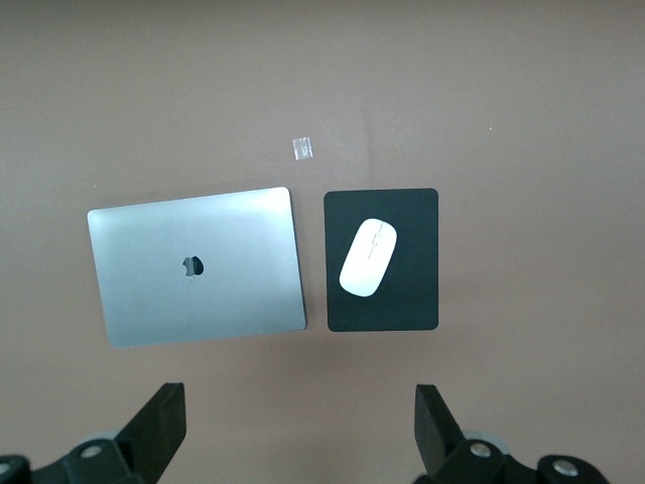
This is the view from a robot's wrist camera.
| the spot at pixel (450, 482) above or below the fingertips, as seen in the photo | Below. |
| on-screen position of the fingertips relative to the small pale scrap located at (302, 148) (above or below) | Below. |
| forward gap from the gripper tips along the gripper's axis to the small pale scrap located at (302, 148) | 41 centimeters. |
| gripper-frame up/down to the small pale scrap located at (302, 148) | Up: 17 centimeters. |
